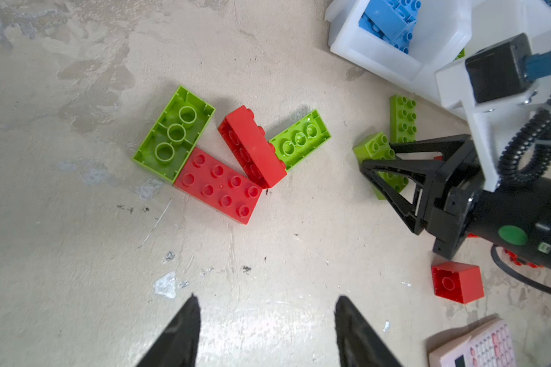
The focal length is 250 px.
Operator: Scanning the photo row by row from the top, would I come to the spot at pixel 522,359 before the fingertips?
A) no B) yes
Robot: A)
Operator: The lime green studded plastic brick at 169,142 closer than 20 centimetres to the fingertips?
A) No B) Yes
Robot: B)
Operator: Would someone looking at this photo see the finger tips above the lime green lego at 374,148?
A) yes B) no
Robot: B)
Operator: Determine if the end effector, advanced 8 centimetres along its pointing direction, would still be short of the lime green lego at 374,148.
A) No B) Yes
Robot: B)
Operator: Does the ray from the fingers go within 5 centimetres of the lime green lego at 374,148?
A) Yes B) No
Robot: B)
